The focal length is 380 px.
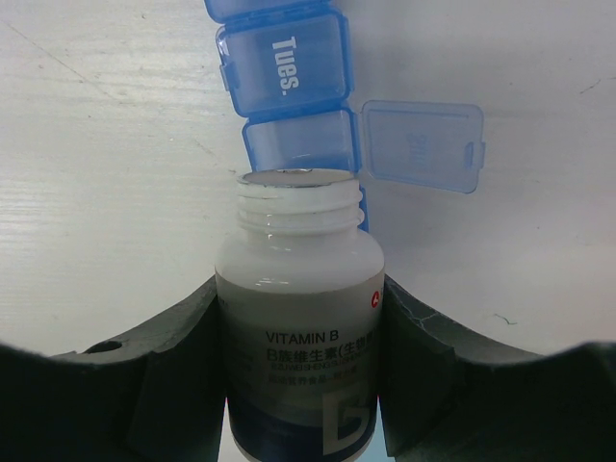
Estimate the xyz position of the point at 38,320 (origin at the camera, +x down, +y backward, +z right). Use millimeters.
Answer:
(50, -210, -152)

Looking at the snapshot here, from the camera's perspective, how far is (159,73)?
0.14 m

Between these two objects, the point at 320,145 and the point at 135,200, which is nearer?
the point at 320,145

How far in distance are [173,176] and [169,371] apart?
0.344 feet

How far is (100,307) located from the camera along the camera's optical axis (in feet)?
0.67

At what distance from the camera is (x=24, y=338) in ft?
0.71

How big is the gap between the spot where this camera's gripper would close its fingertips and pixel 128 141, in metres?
0.09

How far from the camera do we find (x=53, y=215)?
0.559 ft

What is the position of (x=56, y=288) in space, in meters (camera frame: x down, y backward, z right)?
(0.029, -0.196, -0.132)

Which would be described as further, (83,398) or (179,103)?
(179,103)

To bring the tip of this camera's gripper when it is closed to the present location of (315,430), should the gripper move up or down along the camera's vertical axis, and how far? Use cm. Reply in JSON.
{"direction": "down", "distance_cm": 3.8}

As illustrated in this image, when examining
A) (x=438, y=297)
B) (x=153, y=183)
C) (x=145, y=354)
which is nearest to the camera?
(x=145, y=354)

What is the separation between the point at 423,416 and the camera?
3.00 inches

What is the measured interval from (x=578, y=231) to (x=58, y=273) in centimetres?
25.7

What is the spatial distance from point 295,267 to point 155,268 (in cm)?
12.0

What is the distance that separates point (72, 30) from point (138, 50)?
0.072ft

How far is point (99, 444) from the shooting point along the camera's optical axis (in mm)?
55

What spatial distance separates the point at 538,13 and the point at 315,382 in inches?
5.47

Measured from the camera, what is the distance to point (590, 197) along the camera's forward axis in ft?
0.54

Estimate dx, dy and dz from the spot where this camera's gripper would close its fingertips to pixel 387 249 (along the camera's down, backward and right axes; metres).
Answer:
(-0.008, -0.032, 0.040)

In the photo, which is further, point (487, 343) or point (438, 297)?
point (438, 297)

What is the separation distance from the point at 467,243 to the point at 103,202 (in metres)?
0.17

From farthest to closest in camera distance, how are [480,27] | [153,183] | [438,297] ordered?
[438,297] > [153,183] > [480,27]

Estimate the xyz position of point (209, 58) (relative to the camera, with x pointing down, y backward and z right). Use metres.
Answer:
(-0.062, -0.133, -0.035)

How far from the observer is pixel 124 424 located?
60mm

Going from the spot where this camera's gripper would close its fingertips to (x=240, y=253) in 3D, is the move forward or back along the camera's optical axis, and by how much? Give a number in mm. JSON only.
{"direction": "back", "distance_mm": 50}

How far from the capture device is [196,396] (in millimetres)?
90
